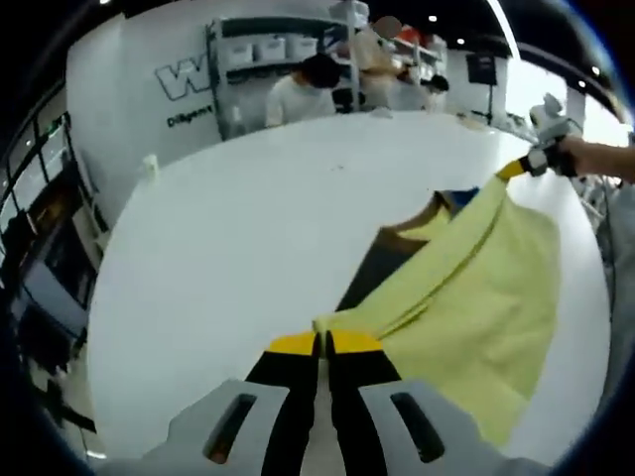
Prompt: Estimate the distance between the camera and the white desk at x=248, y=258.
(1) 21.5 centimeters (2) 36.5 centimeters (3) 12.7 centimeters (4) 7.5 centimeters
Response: 1

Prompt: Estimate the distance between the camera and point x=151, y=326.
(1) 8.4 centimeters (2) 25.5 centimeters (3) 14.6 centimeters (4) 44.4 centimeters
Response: 3

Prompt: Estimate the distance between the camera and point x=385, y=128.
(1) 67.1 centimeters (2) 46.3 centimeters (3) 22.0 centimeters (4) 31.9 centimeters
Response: 1

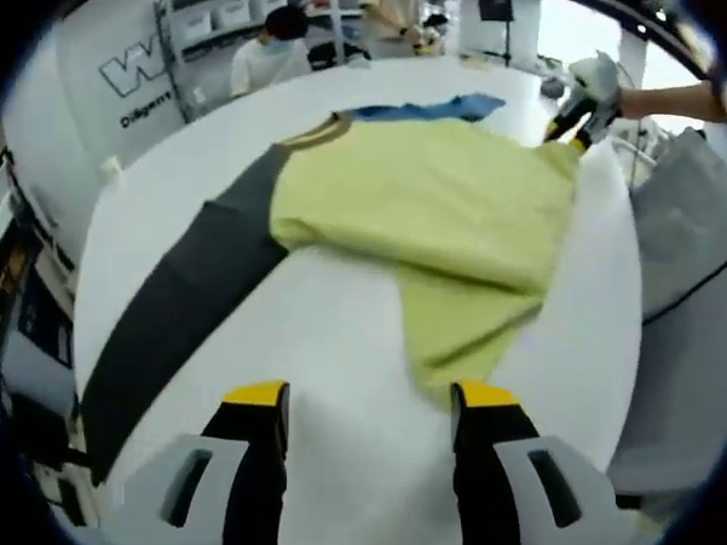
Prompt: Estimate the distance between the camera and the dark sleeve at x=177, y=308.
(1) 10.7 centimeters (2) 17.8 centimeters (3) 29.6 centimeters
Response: 2

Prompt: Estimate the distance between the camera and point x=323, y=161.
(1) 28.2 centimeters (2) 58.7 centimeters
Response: 1

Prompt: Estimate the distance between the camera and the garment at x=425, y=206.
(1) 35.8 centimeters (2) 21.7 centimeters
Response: 2

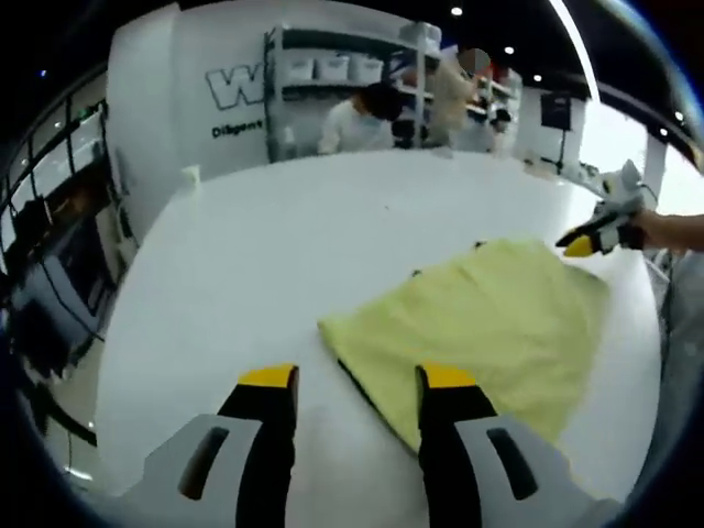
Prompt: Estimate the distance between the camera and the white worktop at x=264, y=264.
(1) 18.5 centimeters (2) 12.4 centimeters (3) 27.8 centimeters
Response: 3

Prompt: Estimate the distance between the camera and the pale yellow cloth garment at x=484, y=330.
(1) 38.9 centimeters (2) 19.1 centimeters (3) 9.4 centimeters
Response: 2

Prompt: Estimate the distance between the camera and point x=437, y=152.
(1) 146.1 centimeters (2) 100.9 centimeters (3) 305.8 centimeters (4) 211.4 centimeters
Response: 2

